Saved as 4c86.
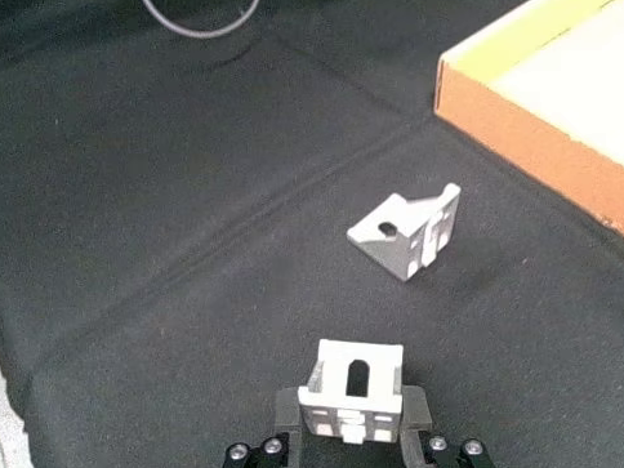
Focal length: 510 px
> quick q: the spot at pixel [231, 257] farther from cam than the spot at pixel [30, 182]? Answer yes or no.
No.
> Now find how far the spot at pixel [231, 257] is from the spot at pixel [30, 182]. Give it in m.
0.145
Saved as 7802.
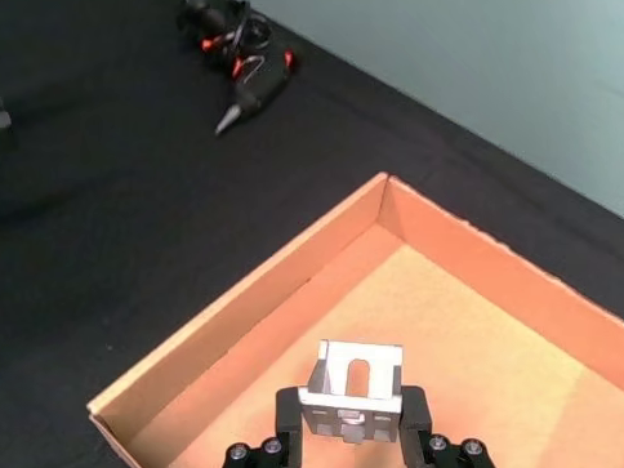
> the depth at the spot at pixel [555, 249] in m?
0.331
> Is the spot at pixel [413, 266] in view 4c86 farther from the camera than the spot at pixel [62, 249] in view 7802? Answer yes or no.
No.
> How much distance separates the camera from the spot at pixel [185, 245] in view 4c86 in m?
0.270
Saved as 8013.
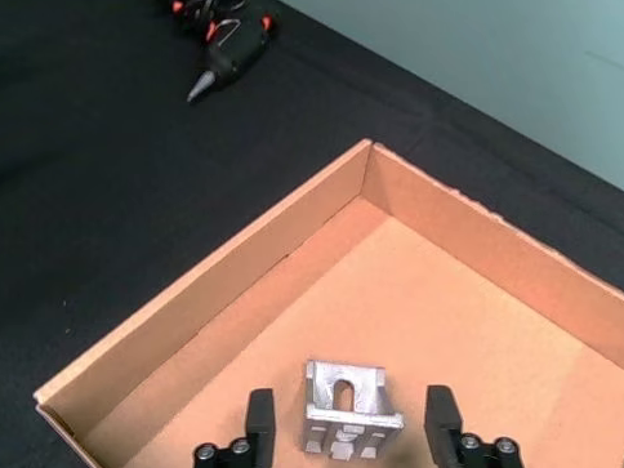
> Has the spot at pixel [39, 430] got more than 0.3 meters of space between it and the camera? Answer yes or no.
No.
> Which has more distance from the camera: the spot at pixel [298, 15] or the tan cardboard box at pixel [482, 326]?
spot at pixel [298, 15]
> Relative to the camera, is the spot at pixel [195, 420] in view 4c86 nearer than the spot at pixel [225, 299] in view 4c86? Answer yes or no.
Yes.
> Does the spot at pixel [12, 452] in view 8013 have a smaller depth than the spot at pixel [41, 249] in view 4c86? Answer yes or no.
Yes.
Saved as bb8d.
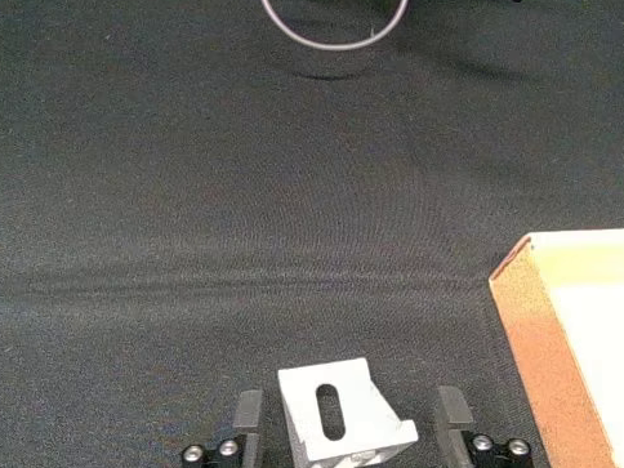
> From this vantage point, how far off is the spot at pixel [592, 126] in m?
0.316
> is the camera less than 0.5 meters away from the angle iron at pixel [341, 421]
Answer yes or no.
Yes.
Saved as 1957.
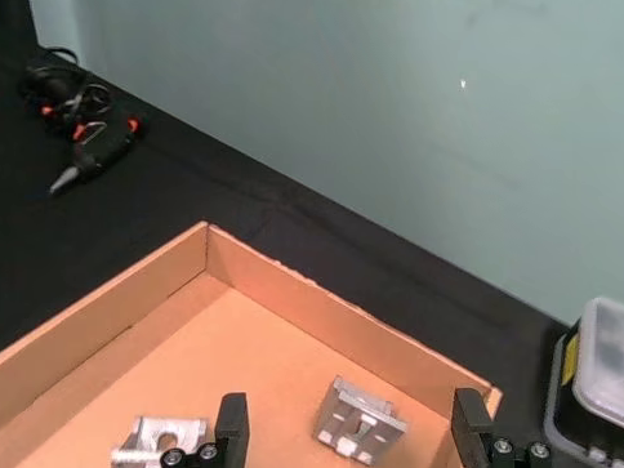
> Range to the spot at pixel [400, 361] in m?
0.287
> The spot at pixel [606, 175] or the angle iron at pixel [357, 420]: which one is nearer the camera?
angle iron at pixel [357, 420]
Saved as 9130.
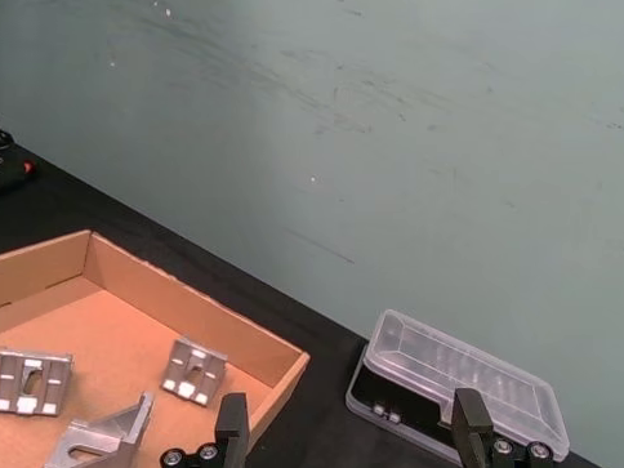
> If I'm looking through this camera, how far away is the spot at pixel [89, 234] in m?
0.392
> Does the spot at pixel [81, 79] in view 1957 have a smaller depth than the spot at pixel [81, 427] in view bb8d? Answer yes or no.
No.
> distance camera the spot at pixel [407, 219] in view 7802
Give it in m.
0.308
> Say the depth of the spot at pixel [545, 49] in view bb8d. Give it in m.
0.354
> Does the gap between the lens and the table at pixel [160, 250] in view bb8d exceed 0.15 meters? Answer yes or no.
Yes.
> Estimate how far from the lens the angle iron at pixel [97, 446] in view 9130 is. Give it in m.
0.259
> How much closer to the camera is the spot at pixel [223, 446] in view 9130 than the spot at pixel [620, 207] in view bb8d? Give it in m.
0.143
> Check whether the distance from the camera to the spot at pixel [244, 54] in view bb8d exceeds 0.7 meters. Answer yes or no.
No.
